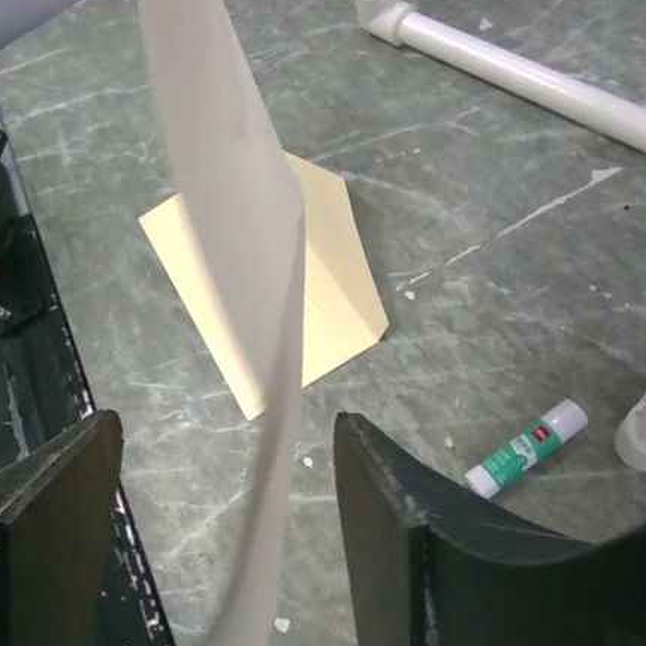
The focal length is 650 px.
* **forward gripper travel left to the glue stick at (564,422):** 13.9 cm.
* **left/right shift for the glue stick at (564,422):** Right 19.7 cm.
